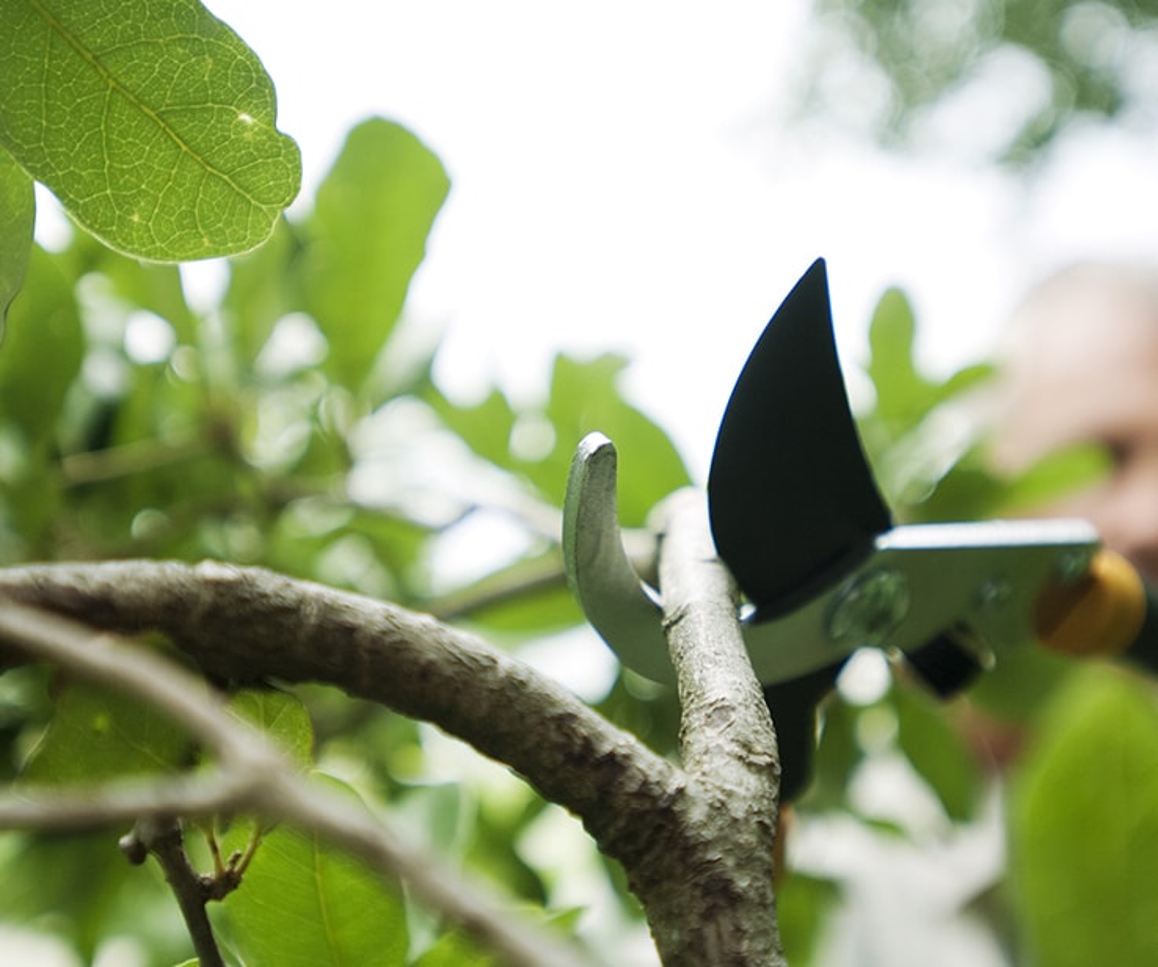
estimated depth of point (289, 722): 10 inches
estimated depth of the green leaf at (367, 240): 19 inches
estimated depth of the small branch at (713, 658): 10 inches
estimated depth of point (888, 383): 21 inches
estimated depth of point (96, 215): 11 inches
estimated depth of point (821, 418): 12 inches
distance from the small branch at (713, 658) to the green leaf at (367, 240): 10 inches
